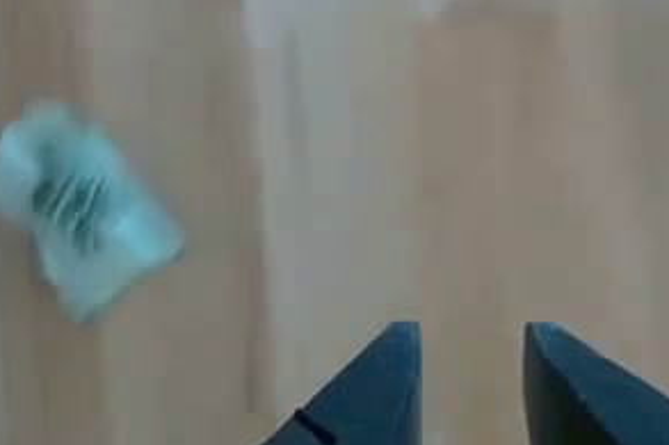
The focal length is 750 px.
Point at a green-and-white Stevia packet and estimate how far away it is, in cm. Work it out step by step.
Pixel: (53, 181)
Edge pixels: (3, 132), (136, 276)
Span in the image = √((136 − 3)² + (276 − 132)²) = 196 px
True span ≈ 5.1 cm
Depth = focal length × true span ÷ span in the image = 750 × 5.1 ÷ 196 = 19.5 cm
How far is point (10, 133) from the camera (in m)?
0.191
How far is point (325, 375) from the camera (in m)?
0.192
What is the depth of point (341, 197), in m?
0.201
